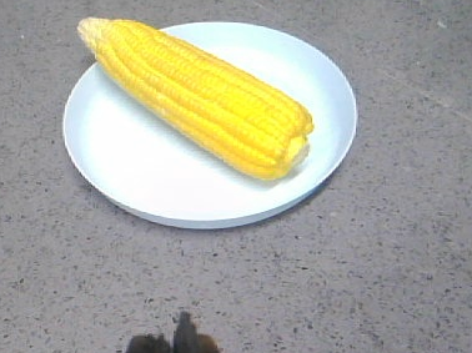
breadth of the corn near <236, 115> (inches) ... 2
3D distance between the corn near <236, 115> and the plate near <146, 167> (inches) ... 3
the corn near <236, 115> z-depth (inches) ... 14
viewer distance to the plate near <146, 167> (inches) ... 15
